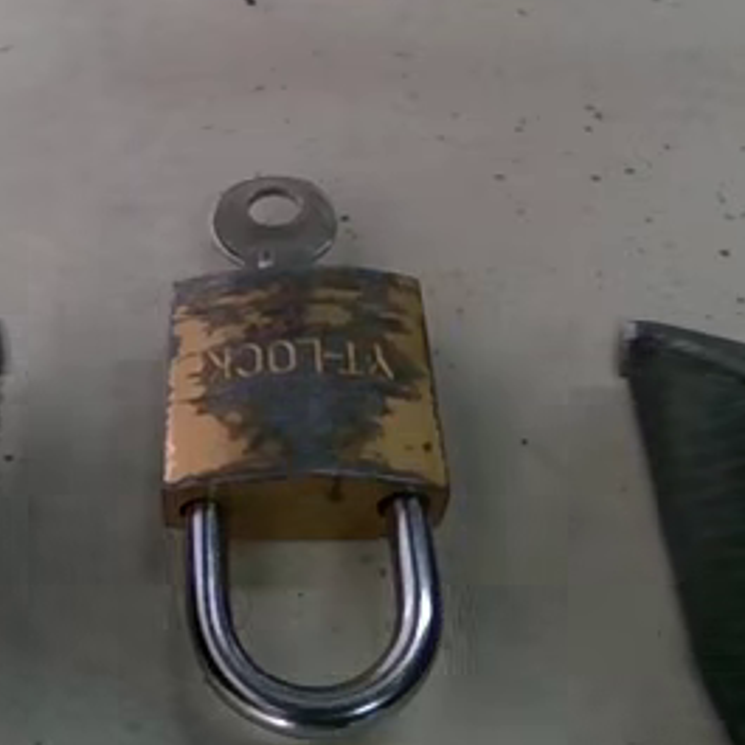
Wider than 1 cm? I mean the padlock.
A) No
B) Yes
B)
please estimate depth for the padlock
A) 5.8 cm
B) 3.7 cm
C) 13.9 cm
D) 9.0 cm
D)
